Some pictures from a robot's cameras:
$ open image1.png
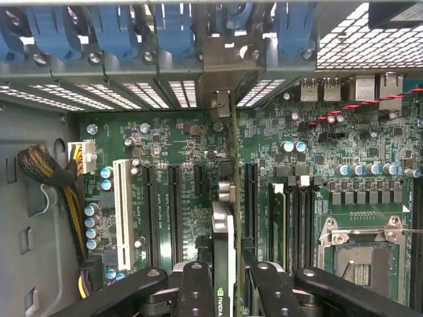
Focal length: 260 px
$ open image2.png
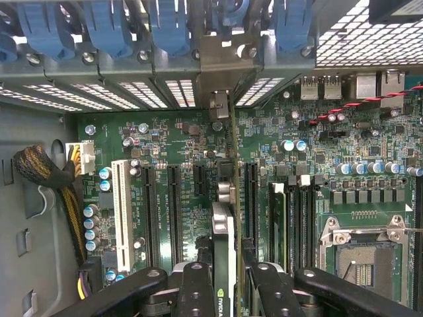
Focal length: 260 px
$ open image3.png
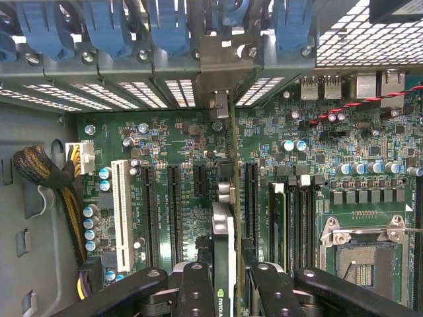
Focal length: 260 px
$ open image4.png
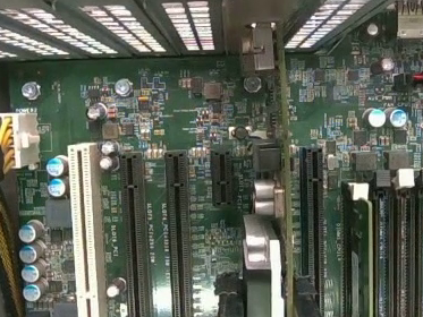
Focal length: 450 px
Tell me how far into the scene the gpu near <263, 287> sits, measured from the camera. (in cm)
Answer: Estimated at 13.4 cm.
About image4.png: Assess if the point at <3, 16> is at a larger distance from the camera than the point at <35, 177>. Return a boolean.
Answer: False
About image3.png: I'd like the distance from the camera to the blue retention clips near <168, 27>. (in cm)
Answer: Approximately 8.4 cm.
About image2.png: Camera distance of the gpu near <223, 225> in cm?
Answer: About 13.9 cm from the camera.
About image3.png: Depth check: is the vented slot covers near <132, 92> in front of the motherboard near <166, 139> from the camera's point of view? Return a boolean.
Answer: True
